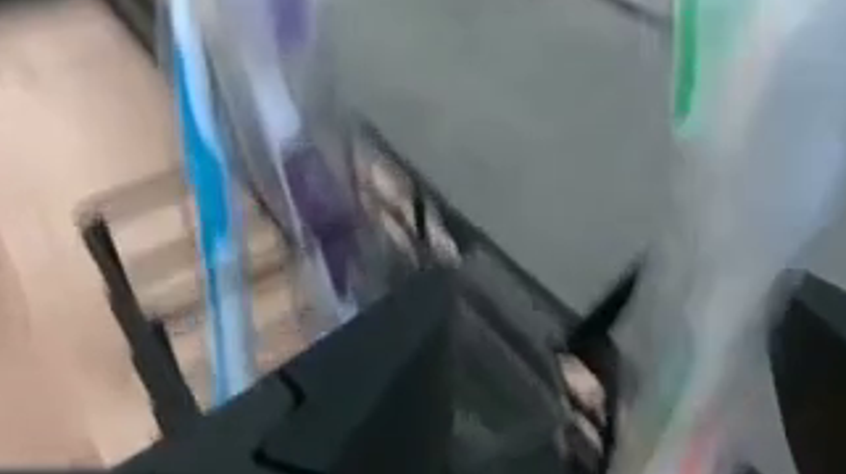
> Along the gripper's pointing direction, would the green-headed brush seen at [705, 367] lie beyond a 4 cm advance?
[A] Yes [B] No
[B] No
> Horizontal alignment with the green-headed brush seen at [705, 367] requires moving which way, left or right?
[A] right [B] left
[A] right
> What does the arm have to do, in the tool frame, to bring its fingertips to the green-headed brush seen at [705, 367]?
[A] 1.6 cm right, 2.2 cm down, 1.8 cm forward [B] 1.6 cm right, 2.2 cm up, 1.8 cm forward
[A] 1.6 cm right, 2.2 cm down, 1.8 cm forward
